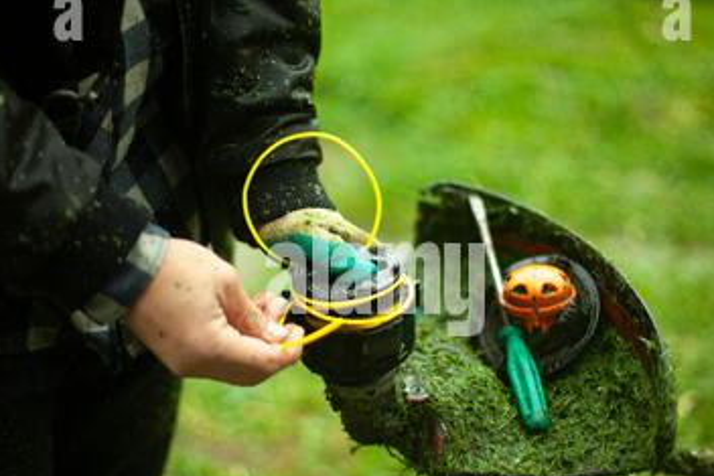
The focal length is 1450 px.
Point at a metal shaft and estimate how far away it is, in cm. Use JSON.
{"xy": [487, 242], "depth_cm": 123.5}
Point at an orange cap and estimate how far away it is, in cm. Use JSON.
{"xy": [538, 294], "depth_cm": 115.9}
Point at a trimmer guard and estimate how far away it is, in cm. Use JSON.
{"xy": [479, 402], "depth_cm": 116.6}
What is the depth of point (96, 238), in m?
0.941
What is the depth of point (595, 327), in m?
1.157
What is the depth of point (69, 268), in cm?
94.0
